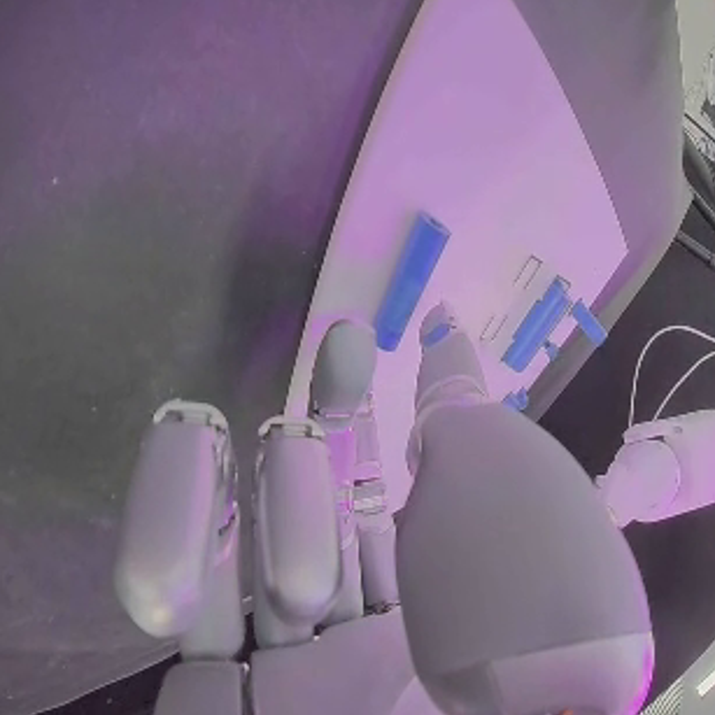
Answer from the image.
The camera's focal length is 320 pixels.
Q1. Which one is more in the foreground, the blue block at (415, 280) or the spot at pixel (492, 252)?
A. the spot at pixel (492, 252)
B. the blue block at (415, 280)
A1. B

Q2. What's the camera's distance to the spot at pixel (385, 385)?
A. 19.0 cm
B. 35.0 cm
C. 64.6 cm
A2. A

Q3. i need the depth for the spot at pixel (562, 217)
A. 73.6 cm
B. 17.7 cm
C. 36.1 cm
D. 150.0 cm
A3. B

